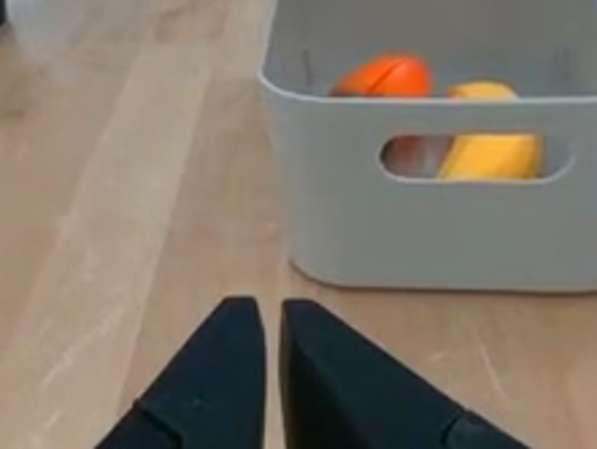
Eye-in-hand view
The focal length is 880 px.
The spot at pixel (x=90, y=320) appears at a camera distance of 32 centimeters.
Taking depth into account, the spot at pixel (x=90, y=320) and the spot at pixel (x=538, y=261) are 16 centimeters apart.
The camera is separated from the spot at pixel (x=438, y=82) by 46 centimeters.
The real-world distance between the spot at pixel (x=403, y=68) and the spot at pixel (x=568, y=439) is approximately 18 centimeters.
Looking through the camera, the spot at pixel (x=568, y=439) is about 27 centimeters away.
